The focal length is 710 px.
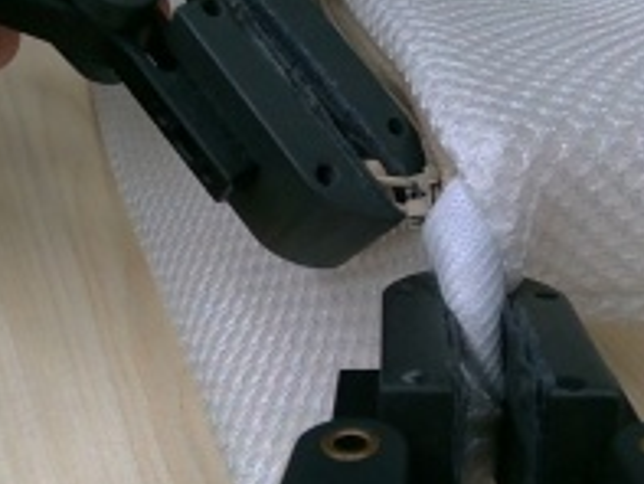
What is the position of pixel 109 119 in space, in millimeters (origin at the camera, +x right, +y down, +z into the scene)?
(-65, -37, 229)

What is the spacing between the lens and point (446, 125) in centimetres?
9.8

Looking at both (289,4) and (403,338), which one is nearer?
(403,338)

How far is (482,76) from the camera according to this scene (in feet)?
0.349

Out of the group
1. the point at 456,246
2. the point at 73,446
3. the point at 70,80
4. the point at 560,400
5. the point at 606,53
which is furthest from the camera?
the point at 70,80

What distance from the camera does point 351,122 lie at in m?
0.103

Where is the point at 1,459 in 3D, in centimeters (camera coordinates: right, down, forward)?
(-7.4, 5.1, 17.1)

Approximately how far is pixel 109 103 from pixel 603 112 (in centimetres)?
17.2

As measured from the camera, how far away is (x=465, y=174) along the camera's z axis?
3.69 inches

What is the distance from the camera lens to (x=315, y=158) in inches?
3.90

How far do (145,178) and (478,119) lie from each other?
136mm

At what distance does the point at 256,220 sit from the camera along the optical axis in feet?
0.368

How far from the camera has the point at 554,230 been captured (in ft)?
0.334

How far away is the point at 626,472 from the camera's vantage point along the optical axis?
6.1cm

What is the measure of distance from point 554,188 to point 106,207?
0.149 metres

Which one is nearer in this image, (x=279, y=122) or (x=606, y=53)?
(x=279, y=122)

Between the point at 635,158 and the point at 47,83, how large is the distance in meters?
0.206

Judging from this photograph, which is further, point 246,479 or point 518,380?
point 246,479

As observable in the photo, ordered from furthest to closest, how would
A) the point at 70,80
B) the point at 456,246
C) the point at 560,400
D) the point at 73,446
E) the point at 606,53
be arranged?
1. the point at 70,80
2. the point at 73,446
3. the point at 606,53
4. the point at 456,246
5. the point at 560,400

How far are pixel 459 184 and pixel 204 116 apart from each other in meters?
0.038

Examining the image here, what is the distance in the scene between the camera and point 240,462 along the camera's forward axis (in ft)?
0.465

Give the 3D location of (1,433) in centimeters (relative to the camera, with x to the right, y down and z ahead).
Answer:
(-7.5, 4.6, 17.5)
